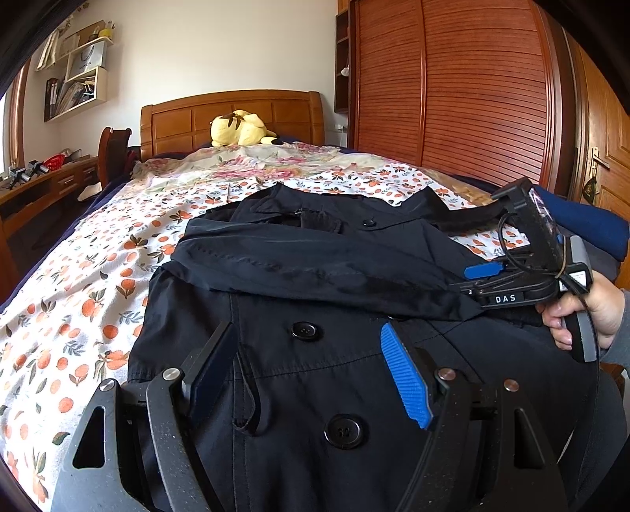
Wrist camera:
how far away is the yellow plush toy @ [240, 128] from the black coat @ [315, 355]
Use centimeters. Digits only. 158.3
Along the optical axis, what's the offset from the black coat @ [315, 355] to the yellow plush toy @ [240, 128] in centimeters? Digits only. 117.5
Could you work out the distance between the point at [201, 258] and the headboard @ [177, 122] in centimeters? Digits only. 162.8
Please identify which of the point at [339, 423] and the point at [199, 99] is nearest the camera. point at [339, 423]
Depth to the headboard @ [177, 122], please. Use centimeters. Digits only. 130.0
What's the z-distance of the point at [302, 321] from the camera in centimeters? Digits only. 20.9
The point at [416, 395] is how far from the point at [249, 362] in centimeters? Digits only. 12.7
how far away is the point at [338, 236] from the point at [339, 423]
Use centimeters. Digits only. 24.2
